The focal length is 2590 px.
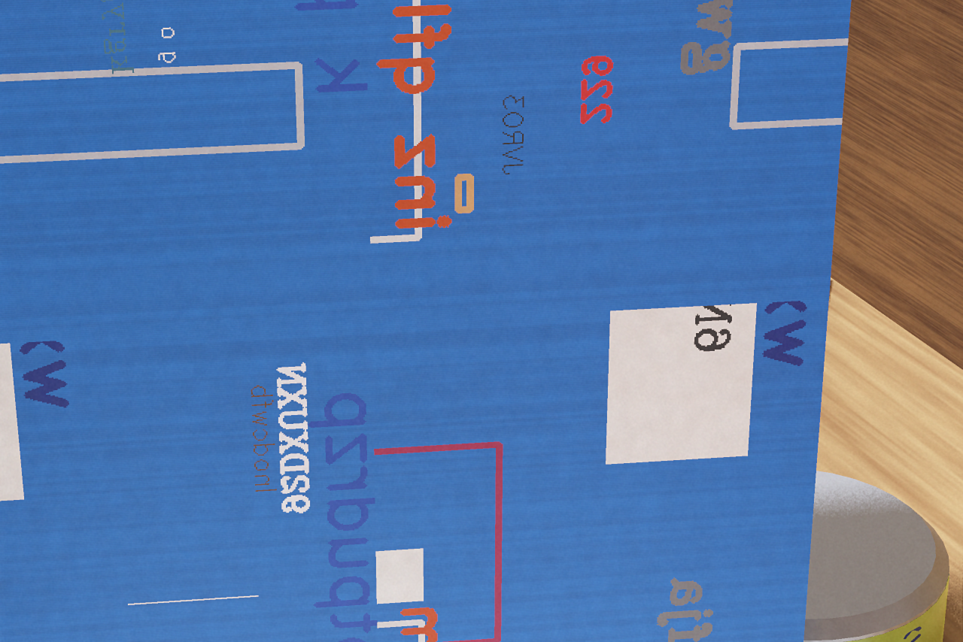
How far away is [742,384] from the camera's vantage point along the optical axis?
0.570 meters

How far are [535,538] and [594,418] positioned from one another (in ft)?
0.108

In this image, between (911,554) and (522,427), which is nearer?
(522,427)

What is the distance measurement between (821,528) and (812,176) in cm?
18.9

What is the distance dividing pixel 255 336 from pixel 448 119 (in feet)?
0.208

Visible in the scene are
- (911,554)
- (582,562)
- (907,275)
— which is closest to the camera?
(582,562)

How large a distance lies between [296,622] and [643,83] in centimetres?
14.8

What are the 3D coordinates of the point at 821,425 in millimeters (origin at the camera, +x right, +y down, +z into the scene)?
(110, 34, 835)

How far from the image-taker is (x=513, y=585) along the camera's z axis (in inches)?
23.10

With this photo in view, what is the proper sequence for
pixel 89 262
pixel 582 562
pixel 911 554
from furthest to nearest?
pixel 911 554 → pixel 582 562 → pixel 89 262

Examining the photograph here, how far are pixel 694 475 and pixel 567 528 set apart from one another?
31 millimetres

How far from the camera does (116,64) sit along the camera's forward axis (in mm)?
517

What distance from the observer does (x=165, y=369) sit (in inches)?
21.66

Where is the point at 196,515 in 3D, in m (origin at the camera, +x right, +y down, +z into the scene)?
(-0.063, 0.043, 0.568)

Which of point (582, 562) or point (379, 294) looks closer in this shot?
point (379, 294)

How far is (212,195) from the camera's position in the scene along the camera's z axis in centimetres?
53.3

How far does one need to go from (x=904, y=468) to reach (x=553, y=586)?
252 mm

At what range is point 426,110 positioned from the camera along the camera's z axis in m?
0.530

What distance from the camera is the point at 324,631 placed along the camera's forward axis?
586 mm

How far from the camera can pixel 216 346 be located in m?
0.549

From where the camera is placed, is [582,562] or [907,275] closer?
[582,562]

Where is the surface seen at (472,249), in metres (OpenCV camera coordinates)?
(-0.002, -0.015, 0.546)

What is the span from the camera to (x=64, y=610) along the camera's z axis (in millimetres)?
575
